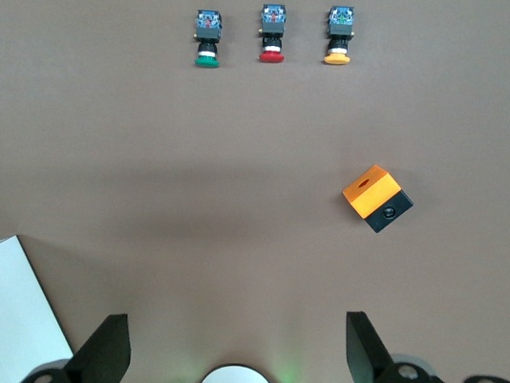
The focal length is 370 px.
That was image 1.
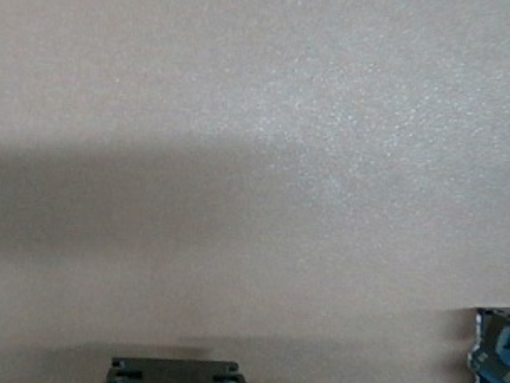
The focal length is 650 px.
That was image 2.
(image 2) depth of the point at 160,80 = 18 centimeters
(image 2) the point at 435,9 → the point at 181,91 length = 7 centimeters
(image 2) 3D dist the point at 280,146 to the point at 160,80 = 4 centimeters
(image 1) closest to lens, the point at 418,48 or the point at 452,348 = the point at 418,48
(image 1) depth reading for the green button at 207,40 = 55 centimeters
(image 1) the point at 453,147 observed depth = 60 centimeters
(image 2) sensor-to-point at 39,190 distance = 18 centimeters
